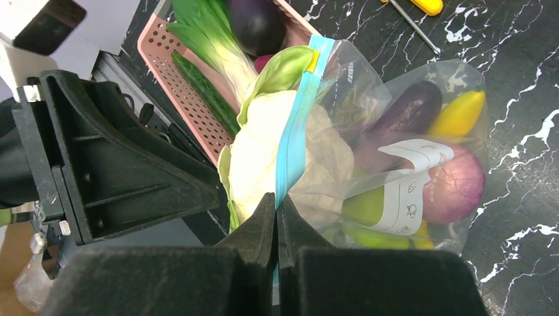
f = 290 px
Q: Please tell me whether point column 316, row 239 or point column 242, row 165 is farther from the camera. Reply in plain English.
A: Point column 242, row 165 is the more distant one.
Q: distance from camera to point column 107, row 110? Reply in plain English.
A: Close to 0.208 m.
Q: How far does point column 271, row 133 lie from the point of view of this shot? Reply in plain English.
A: It's roughly 0.171 m from the lens.
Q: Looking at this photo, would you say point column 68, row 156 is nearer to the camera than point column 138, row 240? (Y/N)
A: Y
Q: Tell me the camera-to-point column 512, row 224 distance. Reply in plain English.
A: About 0.296 m.
